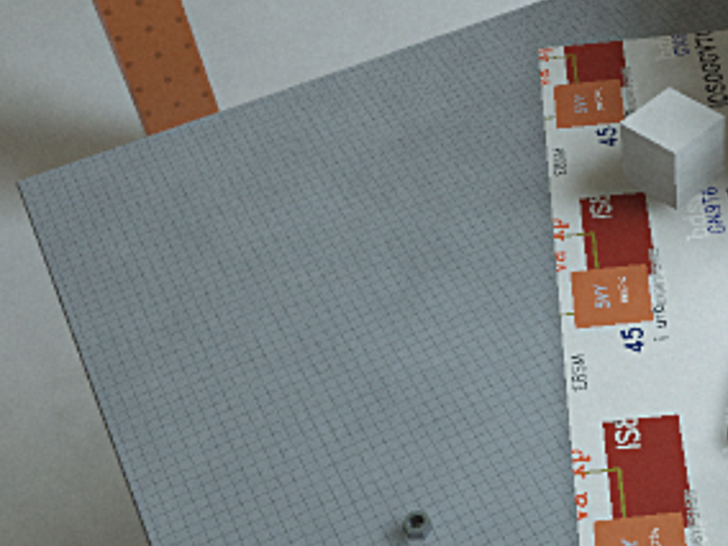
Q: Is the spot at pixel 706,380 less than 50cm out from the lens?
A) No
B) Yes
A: A
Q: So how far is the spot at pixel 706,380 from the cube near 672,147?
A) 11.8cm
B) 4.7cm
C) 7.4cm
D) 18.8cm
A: D
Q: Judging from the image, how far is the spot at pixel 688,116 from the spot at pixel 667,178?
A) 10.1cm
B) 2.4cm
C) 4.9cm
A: C
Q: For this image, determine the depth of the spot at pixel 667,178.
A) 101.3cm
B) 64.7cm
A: A
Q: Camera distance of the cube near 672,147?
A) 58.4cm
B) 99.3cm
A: B
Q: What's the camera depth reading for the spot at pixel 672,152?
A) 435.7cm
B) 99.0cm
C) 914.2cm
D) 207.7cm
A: B
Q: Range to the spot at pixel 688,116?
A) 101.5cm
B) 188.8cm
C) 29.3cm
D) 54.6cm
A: A
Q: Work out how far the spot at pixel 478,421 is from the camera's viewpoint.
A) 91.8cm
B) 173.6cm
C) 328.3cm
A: A
